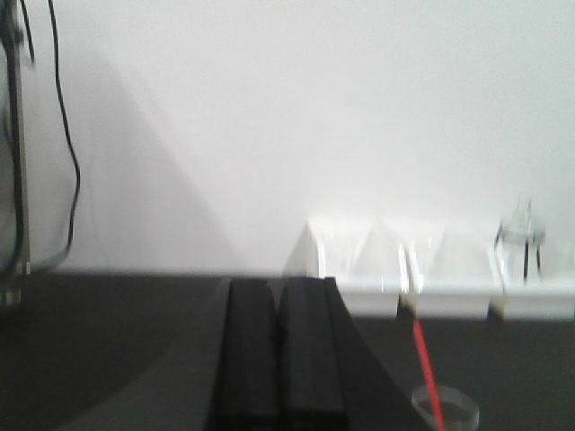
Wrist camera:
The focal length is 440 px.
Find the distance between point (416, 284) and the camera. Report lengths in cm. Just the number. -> 75.9
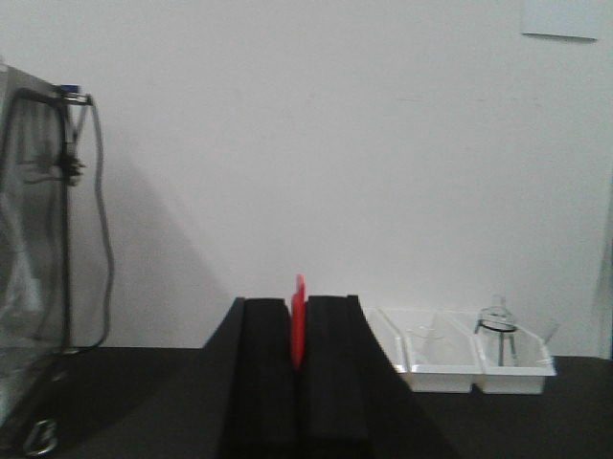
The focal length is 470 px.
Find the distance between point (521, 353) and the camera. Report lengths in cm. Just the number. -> 106.8
